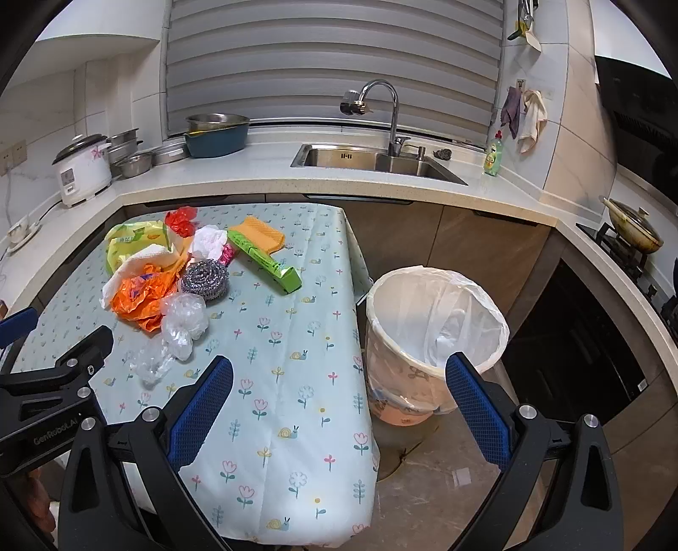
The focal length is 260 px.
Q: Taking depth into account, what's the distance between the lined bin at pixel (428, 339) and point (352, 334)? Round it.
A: about 29 centimetres
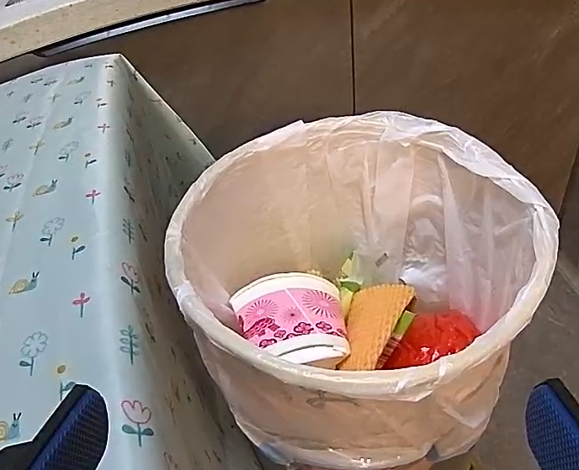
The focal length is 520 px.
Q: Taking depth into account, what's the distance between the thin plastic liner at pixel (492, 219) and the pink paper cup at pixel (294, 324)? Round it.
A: about 17 centimetres
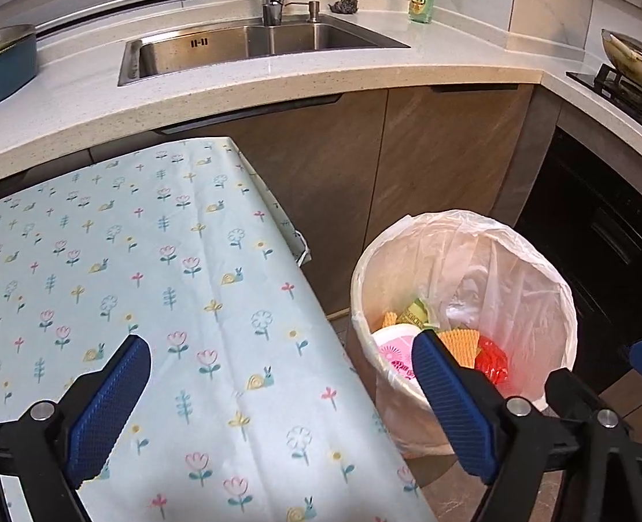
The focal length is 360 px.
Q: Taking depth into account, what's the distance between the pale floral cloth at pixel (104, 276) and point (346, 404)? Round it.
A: about 24 centimetres
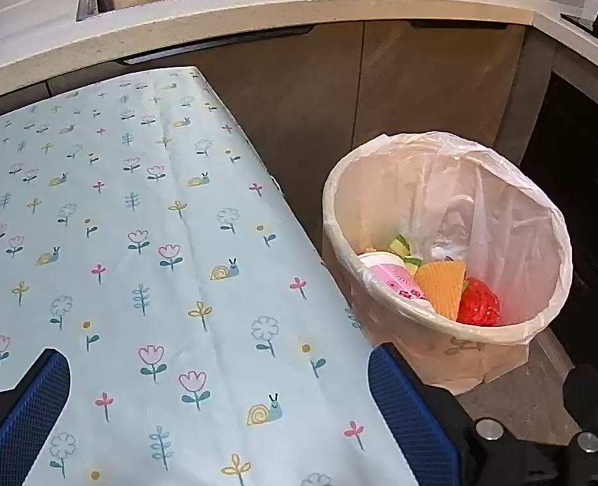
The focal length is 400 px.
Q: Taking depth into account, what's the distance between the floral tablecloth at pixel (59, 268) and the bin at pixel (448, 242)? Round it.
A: about 43 centimetres
